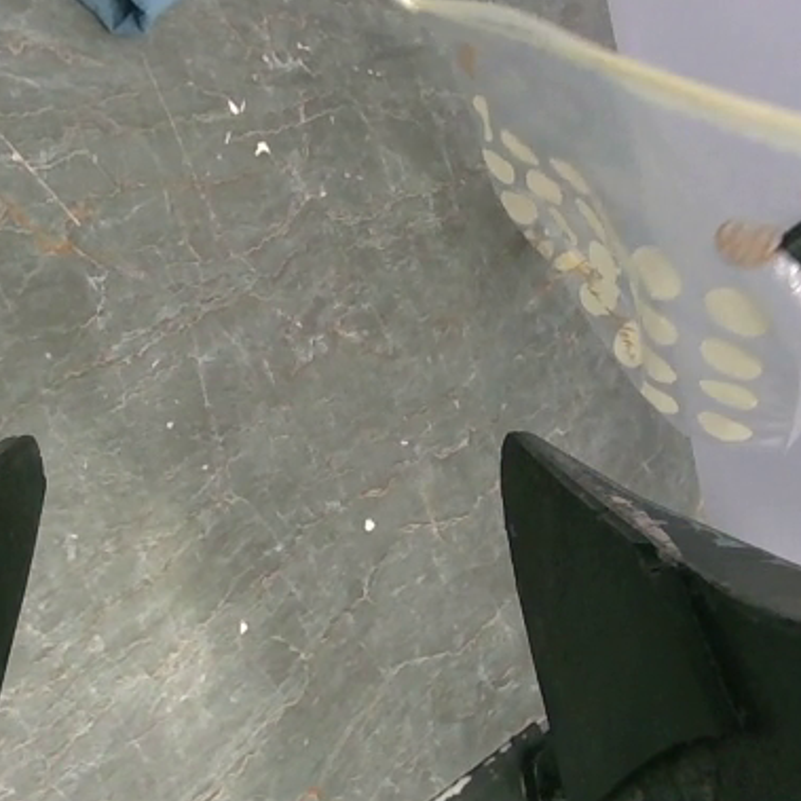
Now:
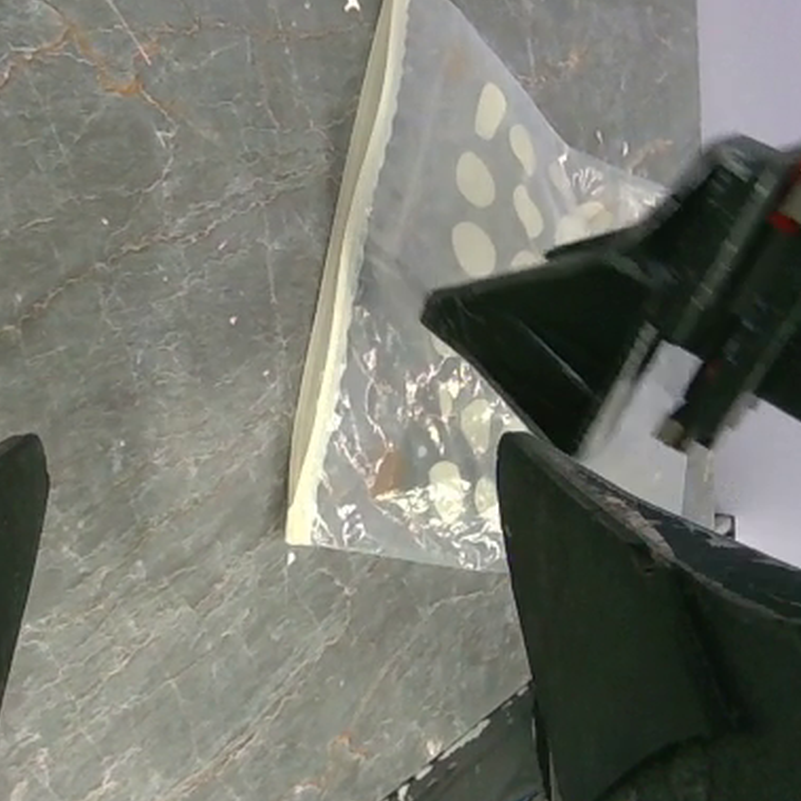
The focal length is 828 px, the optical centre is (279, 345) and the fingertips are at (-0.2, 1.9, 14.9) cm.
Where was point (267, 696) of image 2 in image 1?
[230, 754]
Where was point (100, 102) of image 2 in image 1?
[38, 261]
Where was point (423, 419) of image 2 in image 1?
[367, 495]
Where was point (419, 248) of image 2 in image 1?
[348, 345]
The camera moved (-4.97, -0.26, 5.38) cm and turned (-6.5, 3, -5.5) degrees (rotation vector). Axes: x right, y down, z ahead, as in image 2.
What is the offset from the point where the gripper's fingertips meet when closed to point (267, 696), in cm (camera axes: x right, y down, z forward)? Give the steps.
Same point in image 1: (230, 754)
Lens distortion: small
With the camera's turn undone = (230, 754) rotated by (6.5, -3, 5.5) degrees = (157, 637)
Shift in x = 157 − 267 = -110 px
Pixels from centre = 157 − 279 = -122 px
Depth = (focal length × move right − pixels from centre × move ahead) / shift = (828 × (-4.97) − (-122) × 5.38) / (-110) = (-4115.16 − (-656.36)) / (-110) = -3458.8 / (-110) = 31.4 cm
Right of the camera = (x − centre x) × depth / focal length = (267 − 279) × 31.4 / 828 = -0.5 cm
Down from the camera = (y − centre y) × depth / focal length = (696 − 345) × 31.4 / 828 = 13.3 cm
Offset = (right, down, depth) − fingertips = (-0.5, 13.3, 31.4) − (-0.2, 1.9, 14.9) = (-0.3, 11.4, 16.5) cm
Would closing now pinch that exact spot? no
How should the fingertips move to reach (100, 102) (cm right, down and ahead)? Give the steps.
Same point in image 1: (38, 261)
Lens distortion: small
With the camera's turn undone = (38, 261) rotated by (6.5, -3, 5.5) degrees = (-1, 137)
Shift in x = -1 − 100 = -101 px
Pixels from centre = -1 − 279 = -280 px
Depth = (focal length × move right − pixels from centre × move ahead) / shift = (828 × (-4.97) − (-280) × 5.38) / (-101) = (-4115.16 − (-1506.4)) / (-101) = -2608.76 / (-101) = 25.8 cm
Right of the camera = (x − centre x) × depth / focal length = (100 − 279) × 25.8 / 828 = -5.6 cm
Down from the camera = (y − centre y) × depth / focal length = (102 − 345) × 25.8 / 828 = -7.6 cm
Offset = (right, down, depth) − fingertips = (-5.6, -7.6, 25.8) − (-0.2, 1.9, 14.9) = (-5.4, -9.5, 10.9) cm
Would closing now pinch that exact spot? no
